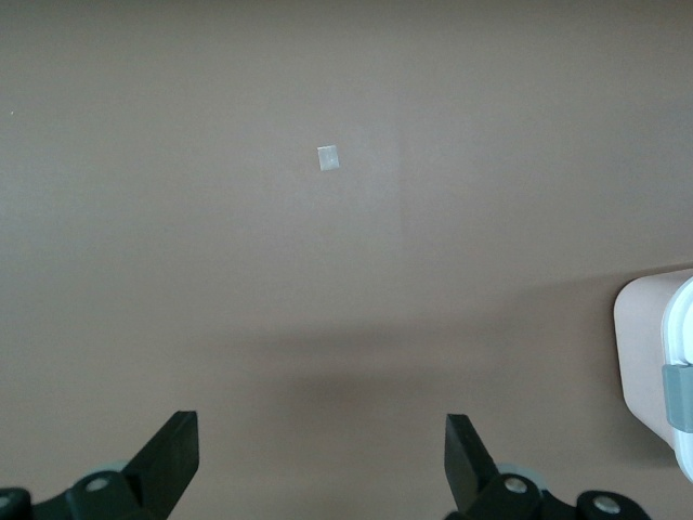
how far do I still have to push forward to be even with the lid
Tell me briefly.
Answer:
23.2 cm in the pointing direction.
which way to nudge the arm for the lid, left or right
Tell me briefly.
Answer:
Right, as far as I can tell.
